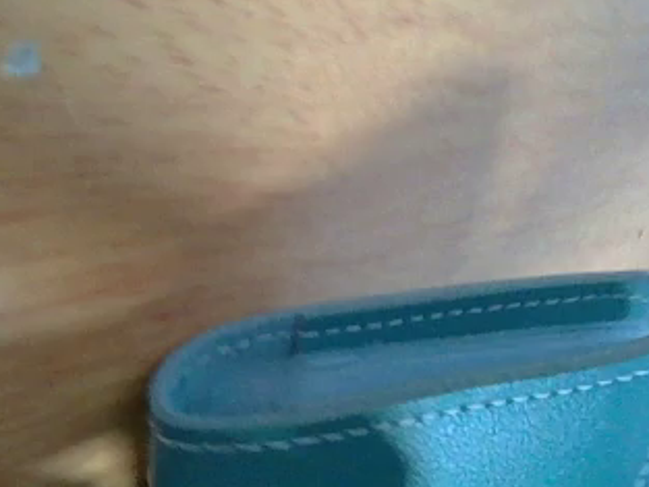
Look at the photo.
Prompt: Of the two, the surface at 511,479 and the surface at 529,133, which one is farther back?
Response: the surface at 529,133

Prompt: For my depth test, please say which of the surface at 517,119 and the surface at 426,183 is the farther object.
Response: the surface at 517,119

Prompt: Checking: how far is the surface at 166,94 from my camera right now, in centimeters?
Response: approximately 7.6 centimeters

